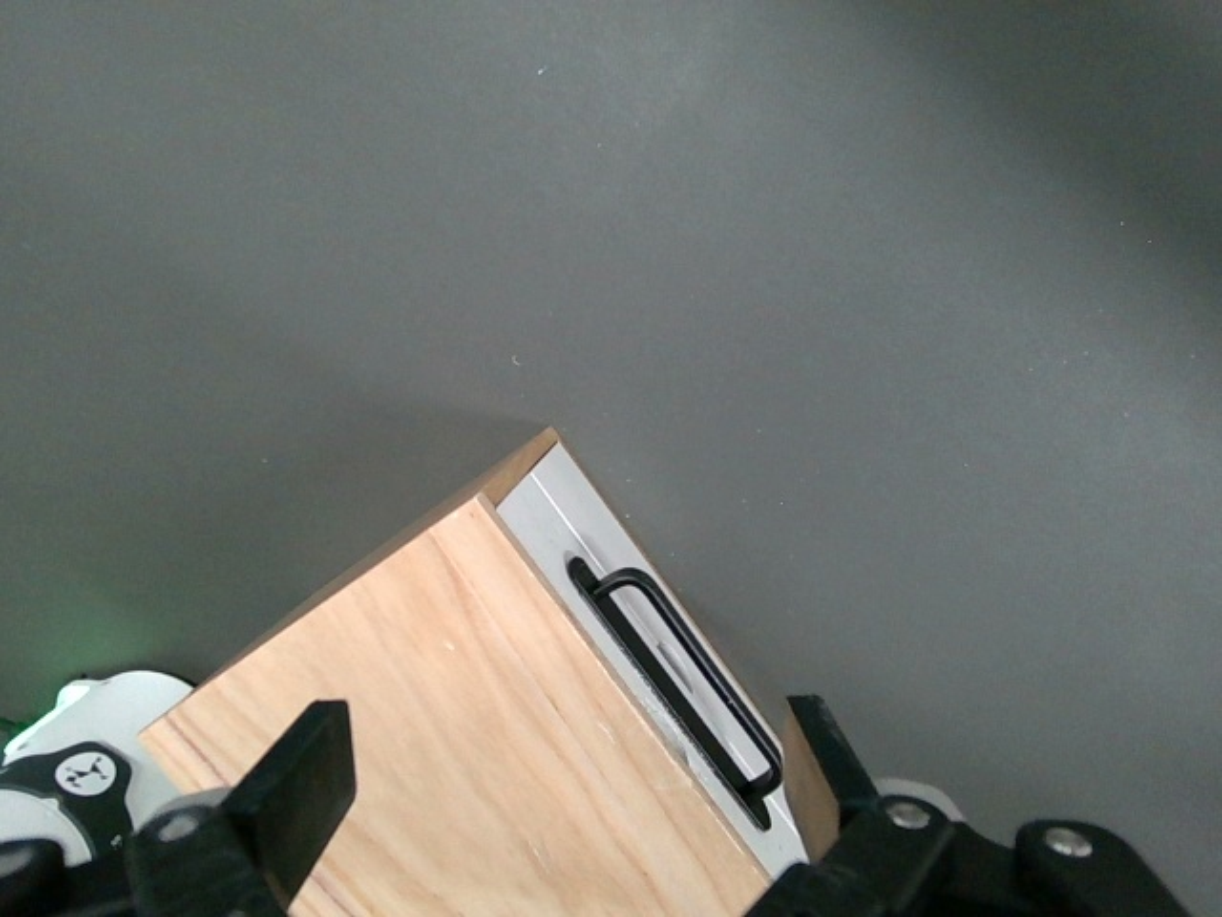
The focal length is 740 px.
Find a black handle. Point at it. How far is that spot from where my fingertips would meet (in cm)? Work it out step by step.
Where the fingertips would meet: at (570, 746), depth ≈ 16.4 cm
Black handle: at (596, 591), depth ≈ 42.1 cm
Forward = object depth − fingertip depth = 42.1 − 16.4 = 25.7 cm
Right of the fingertips ≈ -0.1 cm
Down from the fingertips ≈ 0.9 cm
Straight-line distance = √(forward² + right² + down²) = √(25.7² + (-0.1)² + 0.9²) = 25.7 cm
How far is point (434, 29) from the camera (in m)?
0.52
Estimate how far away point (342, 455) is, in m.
0.59
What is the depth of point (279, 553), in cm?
61.9
